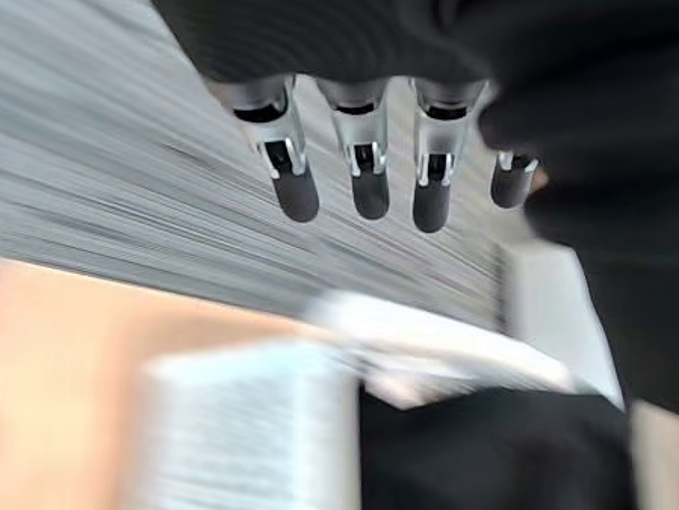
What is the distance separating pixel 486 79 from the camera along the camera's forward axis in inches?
4.56

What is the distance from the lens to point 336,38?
0.084 meters

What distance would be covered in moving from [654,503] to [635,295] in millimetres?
88

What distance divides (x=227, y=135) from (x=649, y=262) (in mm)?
1039

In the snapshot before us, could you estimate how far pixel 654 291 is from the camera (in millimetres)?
94

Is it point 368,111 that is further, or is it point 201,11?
point 368,111

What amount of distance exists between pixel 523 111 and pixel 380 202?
138 mm

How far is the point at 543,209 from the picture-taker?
4.03 inches

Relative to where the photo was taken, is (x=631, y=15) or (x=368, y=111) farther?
(x=368, y=111)

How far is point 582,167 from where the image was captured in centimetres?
8.1

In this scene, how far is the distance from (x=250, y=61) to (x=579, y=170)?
68 millimetres

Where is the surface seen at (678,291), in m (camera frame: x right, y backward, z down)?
(0.073, -0.090, 0.008)

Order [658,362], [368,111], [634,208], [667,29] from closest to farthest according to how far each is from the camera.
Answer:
[667,29], [634,208], [658,362], [368,111]

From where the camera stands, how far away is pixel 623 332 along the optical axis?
0.356ft

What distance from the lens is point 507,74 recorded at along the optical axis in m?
0.072

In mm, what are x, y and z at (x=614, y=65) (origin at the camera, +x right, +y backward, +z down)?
(38, -60, -26)

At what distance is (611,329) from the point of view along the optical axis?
11.3 centimetres

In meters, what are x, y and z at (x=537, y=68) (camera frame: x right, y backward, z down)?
(0.031, -0.068, -0.029)

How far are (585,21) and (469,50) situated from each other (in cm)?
1.9

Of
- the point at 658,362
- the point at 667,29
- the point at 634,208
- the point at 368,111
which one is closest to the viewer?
the point at 667,29

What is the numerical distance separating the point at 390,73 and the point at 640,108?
4.8cm

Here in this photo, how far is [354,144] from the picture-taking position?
180mm

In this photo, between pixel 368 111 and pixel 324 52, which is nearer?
pixel 324 52
